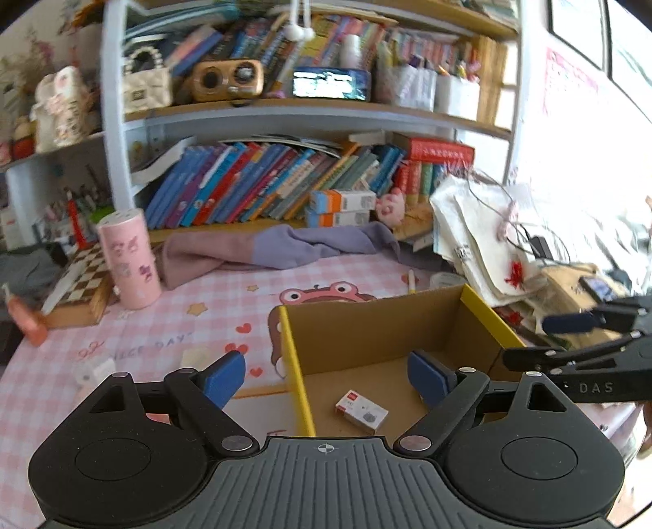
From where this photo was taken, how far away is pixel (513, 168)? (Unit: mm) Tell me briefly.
The estimated depth of pixel (513, 168) from the camera is 645 mm.
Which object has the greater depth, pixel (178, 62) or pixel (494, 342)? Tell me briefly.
Comparing pixel (178, 62) with pixel (494, 342), the object at greater depth is pixel (178, 62).
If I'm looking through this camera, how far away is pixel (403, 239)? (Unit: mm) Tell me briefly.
From where the picture was taken, pixel (403, 239) is about 639 mm away.
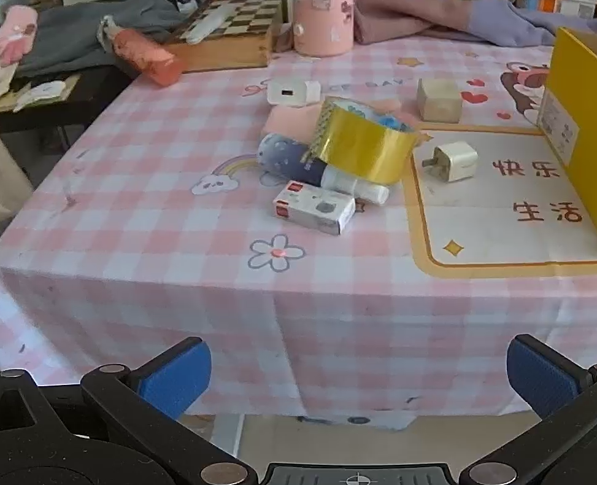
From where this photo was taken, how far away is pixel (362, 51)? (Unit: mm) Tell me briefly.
The estimated depth of pixel (362, 51) from the camera is 594 mm.
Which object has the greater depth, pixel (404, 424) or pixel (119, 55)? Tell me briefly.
Comparing pixel (404, 424) with pixel (119, 55), the object at greater depth is pixel (404, 424).
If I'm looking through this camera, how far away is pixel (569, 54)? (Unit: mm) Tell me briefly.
From where the picture was taken, pixel (569, 54) is about 339 mm away.
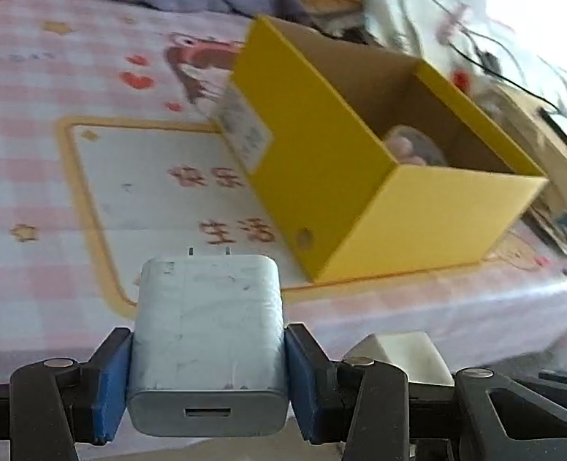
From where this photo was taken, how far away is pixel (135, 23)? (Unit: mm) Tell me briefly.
The estimated depth of pixel (135, 23) from the camera is 611 mm.
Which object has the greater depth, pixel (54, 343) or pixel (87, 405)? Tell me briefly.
Comparing pixel (54, 343) with pixel (87, 405), the object at greater depth is pixel (54, 343).
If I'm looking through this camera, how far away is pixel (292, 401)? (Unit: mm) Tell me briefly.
From where the picture was taken, pixel (292, 401) is about 120 mm away.
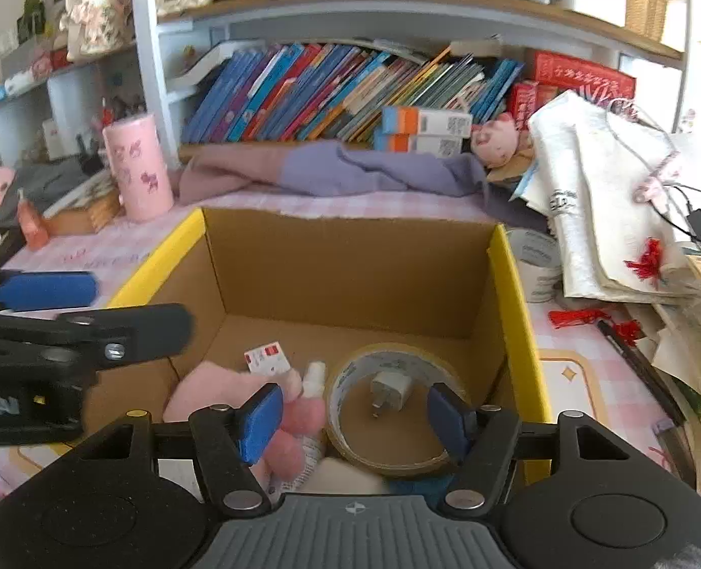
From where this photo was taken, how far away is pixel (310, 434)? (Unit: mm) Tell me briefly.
The estimated depth of pixel (310, 434) from the camera is 187 mm.
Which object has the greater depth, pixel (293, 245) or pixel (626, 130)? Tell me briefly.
Comparing pixel (293, 245) with pixel (626, 130), the object at greater depth is pixel (626, 130).
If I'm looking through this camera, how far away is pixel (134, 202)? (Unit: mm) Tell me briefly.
From where the picture was taken, pixel (134, 202) is about 497 mm away.
